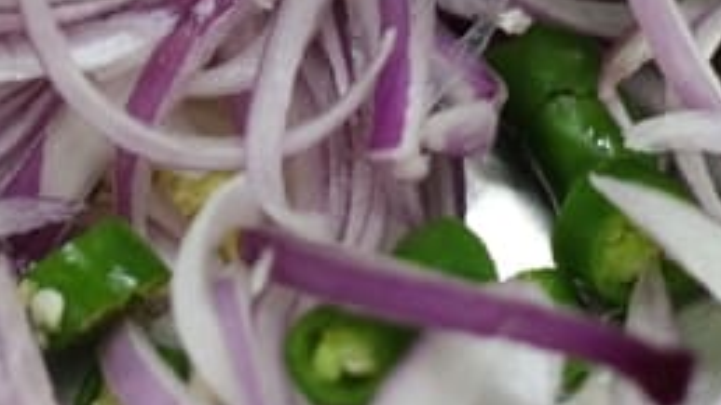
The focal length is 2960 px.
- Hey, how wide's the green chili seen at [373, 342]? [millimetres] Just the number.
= 8
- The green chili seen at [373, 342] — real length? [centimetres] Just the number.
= 2.3
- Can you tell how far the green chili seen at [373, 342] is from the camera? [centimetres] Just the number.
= 28.7
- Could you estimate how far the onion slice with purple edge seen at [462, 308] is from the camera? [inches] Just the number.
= 11.1
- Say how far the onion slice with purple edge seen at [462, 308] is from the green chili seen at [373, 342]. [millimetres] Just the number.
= 11
